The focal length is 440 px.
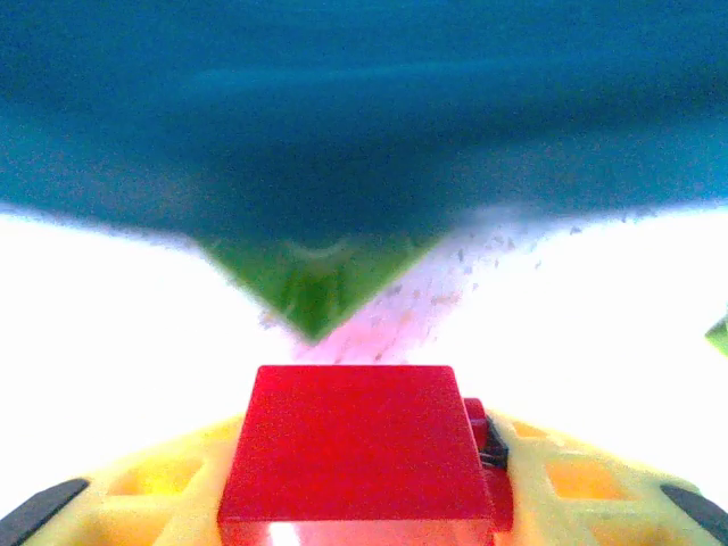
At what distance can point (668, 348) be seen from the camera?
0.110 m

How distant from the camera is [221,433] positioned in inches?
3.07

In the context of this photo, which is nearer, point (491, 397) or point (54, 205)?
point (54, 205)

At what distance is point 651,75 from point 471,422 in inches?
2.83

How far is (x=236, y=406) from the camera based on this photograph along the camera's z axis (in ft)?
0.371

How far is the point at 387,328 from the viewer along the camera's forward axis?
0.341 ft

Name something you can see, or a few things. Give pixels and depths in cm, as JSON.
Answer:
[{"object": "red brick", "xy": [353, 448], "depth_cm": 6.6}]

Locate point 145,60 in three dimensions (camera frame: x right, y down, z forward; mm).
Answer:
(-38, -37, 76)

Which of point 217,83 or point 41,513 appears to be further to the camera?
point 217,83

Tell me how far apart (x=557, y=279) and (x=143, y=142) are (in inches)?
3.57

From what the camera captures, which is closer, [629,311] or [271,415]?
[271,415]

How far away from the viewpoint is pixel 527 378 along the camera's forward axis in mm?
112

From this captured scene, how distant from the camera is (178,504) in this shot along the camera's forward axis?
58 mm

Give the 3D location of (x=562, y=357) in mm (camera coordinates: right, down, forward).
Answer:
(50, 21, 110)

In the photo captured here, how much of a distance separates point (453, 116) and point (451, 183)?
1.3 centimetres

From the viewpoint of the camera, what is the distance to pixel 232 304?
0.326ft

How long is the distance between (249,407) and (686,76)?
9.8 centimetres

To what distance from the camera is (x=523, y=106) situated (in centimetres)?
8.2
